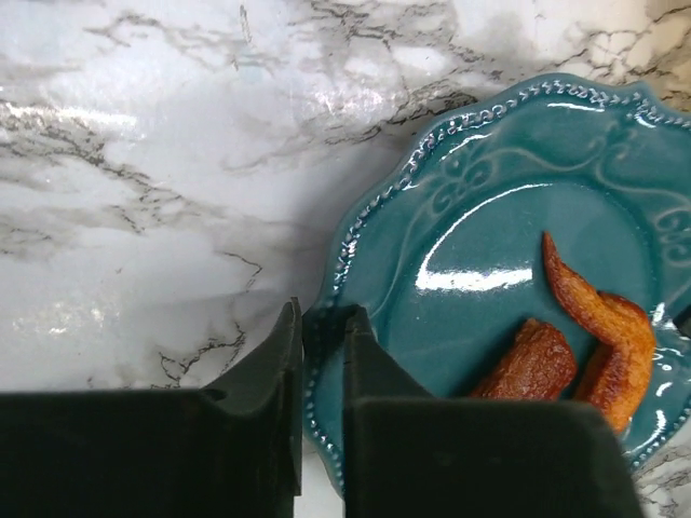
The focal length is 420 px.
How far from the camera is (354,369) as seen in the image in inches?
3.55

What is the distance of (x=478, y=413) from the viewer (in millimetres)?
32

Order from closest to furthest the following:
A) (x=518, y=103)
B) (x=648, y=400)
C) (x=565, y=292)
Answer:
(x=518, y=103)
(x=565, y=292)
(x=648, y=400)

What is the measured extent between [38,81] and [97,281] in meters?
0.061

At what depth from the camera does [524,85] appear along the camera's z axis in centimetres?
14.5

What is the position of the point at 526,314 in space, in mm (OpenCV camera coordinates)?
(75, 21, 178)

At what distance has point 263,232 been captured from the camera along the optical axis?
0.151 meters

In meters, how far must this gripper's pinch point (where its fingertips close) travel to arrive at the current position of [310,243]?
0.029

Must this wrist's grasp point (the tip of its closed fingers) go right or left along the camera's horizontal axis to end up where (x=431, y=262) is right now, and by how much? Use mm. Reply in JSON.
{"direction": "right", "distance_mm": 38}

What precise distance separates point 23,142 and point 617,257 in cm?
22.2

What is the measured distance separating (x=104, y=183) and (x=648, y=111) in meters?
0.193

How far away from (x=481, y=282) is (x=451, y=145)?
57 mm

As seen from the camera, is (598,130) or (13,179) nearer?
(13,179)

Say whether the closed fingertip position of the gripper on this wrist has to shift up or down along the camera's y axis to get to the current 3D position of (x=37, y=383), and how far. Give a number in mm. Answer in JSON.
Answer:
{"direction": "down", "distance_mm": 22}

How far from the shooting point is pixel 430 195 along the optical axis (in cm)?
14.9

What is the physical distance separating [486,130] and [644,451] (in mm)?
176

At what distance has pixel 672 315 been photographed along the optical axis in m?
0.194

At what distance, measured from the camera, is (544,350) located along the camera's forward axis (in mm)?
174

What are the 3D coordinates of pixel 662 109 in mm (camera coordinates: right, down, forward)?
(118, -58, 157)

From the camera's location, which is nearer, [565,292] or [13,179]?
[13,179]

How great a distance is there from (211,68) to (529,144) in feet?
0.370

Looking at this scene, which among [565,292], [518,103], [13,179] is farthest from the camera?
[565,292]

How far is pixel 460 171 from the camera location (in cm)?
14.9

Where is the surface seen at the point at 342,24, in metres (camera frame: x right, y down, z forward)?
(-0.002, -0.080, 0.140)

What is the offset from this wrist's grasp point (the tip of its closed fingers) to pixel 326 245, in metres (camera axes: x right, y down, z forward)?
(-0.002, -0.026, 0.011)

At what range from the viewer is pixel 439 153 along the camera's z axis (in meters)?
0.143

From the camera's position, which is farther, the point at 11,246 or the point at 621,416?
the point at 621,416
